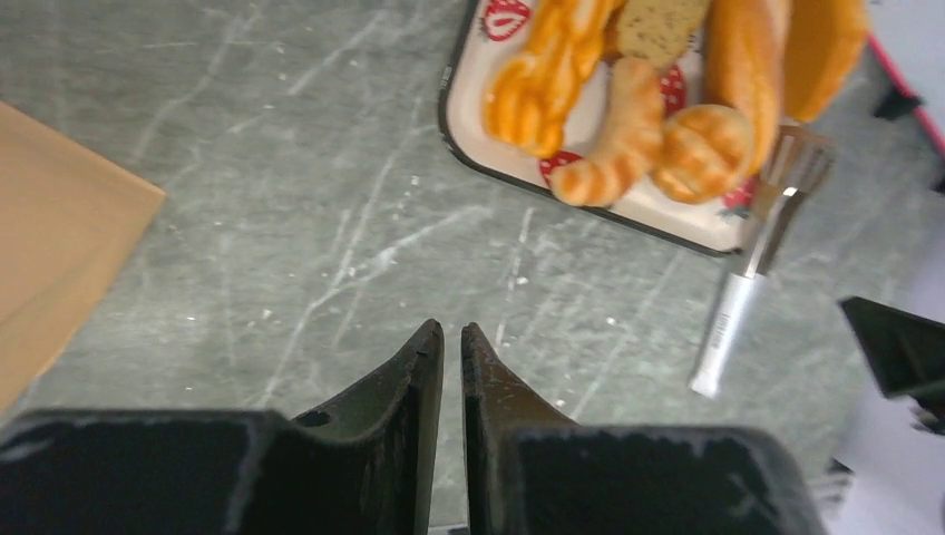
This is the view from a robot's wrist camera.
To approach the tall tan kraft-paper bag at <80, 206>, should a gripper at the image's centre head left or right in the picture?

left

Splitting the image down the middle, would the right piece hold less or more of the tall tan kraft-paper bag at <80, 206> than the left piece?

less

